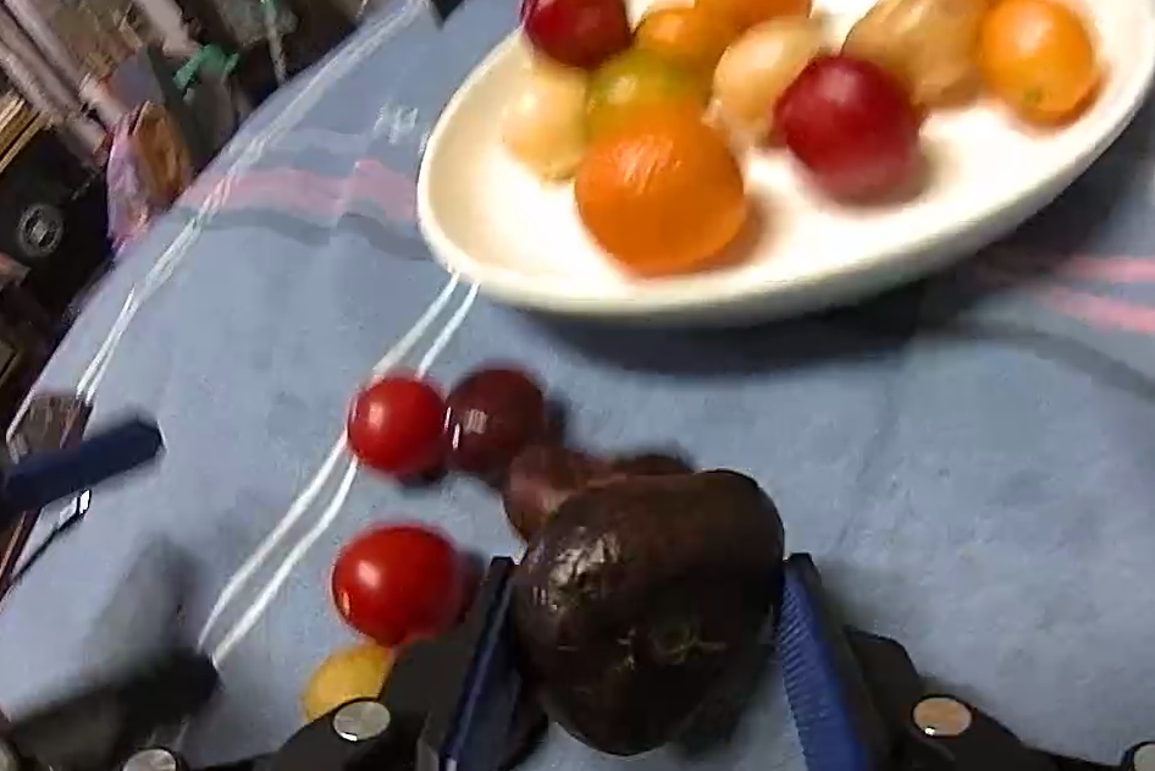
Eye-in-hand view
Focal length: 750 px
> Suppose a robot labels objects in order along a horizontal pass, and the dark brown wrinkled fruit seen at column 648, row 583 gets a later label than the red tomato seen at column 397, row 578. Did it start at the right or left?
Left.
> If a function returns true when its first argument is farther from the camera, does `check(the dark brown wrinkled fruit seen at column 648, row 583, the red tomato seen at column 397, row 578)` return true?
No.
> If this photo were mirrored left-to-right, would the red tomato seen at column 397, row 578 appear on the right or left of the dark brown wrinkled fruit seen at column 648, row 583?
Right.
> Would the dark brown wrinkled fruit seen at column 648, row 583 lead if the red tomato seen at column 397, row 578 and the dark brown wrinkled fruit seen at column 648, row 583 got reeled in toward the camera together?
Yes.
